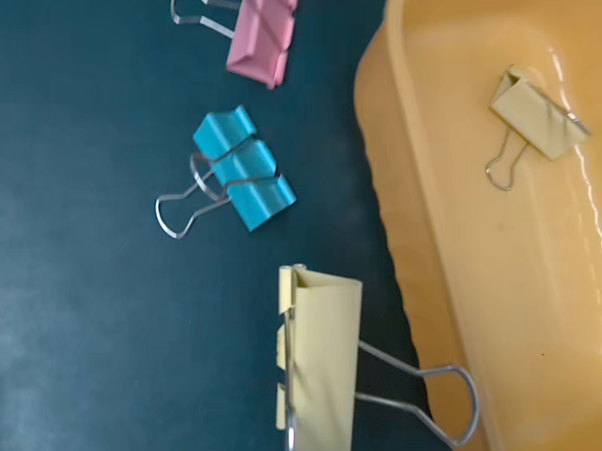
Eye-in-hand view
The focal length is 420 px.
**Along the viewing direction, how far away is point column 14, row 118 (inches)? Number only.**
7.1

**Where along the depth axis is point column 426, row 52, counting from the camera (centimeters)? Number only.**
24.0

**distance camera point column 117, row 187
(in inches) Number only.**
7.5

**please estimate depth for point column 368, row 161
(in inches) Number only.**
9.1

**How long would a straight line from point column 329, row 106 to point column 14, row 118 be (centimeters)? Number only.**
15.1

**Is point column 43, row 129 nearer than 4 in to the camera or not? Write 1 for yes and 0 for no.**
0

